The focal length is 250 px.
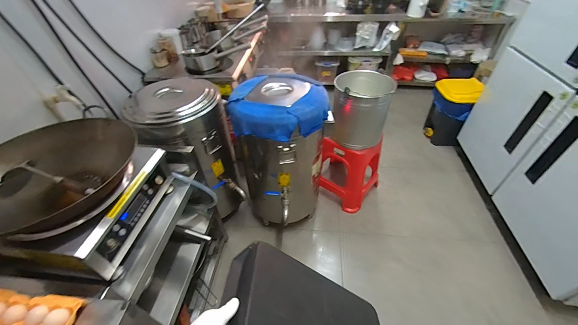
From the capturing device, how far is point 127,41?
1.294m

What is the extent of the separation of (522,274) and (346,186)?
44.38 inches

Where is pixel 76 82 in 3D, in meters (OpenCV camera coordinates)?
(-0.874, -0.329, 1.013)

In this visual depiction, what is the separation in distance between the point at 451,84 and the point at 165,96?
81.39 inches

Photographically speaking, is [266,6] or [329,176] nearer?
[329,176]

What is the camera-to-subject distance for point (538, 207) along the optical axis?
129.3cm

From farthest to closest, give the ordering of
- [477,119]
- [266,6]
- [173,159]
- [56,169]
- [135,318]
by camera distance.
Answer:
[266,6] > [477,119] > [173,159] > [56,169] > [135,318]

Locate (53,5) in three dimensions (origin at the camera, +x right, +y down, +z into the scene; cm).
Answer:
(-82.1, -54.5, 85.5)

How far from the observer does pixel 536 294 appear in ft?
4.549

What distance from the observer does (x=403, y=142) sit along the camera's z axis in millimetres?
2436

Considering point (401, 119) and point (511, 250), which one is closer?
point (511, 250)

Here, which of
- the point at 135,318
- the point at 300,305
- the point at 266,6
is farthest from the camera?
the point at 266,6

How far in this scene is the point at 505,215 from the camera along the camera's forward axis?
4.924 ft

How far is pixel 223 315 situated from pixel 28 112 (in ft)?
3.207

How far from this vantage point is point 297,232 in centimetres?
156.3

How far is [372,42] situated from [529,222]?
1.935m

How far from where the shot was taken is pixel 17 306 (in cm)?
51.9

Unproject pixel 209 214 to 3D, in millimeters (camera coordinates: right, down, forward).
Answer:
(-410, 269, 1262)

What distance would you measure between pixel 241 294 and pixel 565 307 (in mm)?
1879

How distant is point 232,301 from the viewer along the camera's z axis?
0.405 meters

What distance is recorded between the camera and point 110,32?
1.154 meters

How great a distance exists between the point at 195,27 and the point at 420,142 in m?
2.127

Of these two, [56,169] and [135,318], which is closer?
[135,318]
